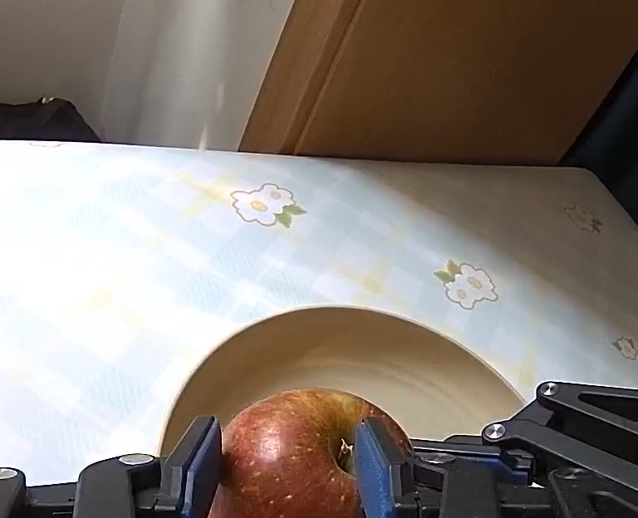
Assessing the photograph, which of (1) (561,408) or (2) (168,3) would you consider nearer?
(1) (561,408)

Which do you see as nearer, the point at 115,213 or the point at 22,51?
the point at 115,213

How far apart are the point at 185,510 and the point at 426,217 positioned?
34.0 centimetres

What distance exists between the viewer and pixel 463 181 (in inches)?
18.65

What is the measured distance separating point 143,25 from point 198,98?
0.282 metres

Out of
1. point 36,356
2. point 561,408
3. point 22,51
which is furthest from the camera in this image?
point 22,51

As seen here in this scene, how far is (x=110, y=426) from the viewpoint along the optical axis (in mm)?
232

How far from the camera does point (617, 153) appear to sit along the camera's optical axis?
0.590 m

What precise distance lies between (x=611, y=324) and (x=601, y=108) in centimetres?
25.8

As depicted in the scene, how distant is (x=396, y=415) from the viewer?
0.925 feet

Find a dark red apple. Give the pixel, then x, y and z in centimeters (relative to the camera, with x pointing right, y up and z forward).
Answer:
[291,505], at (-0.6, -5.7, 13.7)

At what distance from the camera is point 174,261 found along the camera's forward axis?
1.007ft

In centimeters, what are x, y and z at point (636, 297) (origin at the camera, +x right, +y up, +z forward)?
(25.8, -2.9, 45.7)

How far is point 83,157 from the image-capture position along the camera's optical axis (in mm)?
338

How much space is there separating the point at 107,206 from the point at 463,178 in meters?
0.279

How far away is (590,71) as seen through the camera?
50.1 cm

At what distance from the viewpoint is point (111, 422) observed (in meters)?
0.233

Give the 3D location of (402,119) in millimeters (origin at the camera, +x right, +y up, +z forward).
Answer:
(64, 106, 462)
